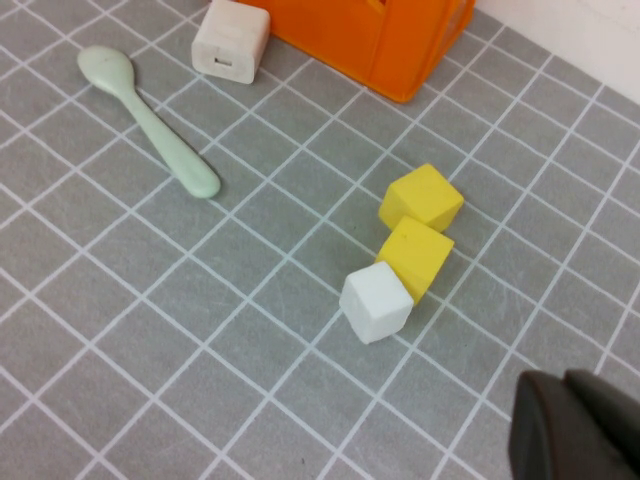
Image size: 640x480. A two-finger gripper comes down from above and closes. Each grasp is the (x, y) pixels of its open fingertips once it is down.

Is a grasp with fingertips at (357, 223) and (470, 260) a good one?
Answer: Yes

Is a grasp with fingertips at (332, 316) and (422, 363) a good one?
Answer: No

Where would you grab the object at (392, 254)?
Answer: [[364, 246], [450, 284]]

